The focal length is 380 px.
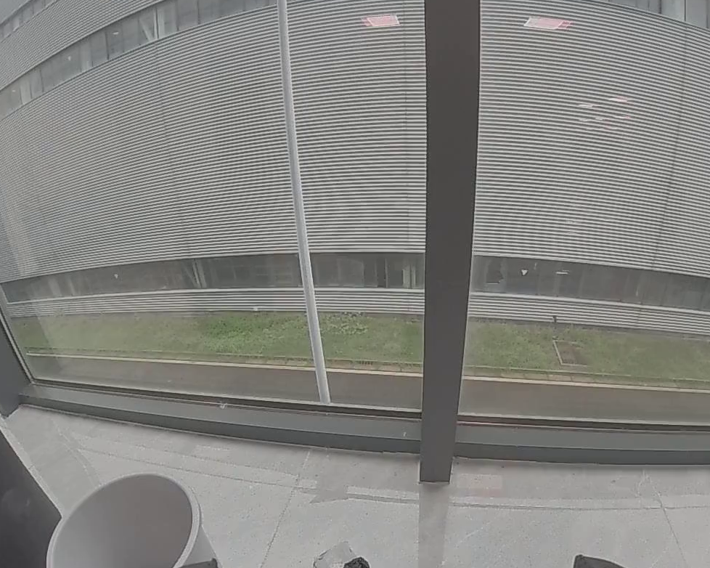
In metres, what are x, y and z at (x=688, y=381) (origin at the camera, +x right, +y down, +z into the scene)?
(0.719, 0.170, 0.612)

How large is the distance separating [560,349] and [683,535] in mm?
450

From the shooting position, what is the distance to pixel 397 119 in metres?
0.609

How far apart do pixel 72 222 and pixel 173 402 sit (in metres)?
0.526

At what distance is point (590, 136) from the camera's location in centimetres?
53.6

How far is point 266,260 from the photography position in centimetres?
75.5

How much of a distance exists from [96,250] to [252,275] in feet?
1.419

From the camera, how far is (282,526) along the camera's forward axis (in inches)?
23.55

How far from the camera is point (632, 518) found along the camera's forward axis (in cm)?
50.3

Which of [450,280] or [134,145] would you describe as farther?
[134,145]

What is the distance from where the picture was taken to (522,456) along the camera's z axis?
26.57 inches

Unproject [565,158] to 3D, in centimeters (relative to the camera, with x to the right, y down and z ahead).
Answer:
(33.1, -21.6, 55.8)

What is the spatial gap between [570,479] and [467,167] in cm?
62.9

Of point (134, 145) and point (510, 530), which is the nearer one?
point (510, 530)

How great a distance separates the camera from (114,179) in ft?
2.513

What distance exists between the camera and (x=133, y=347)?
0.933 meters

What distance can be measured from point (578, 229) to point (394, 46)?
1.385ft

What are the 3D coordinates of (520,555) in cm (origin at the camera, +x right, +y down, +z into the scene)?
(28.0, 44.4, 48.4)

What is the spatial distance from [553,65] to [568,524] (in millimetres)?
778

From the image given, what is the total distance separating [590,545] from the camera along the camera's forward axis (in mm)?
474
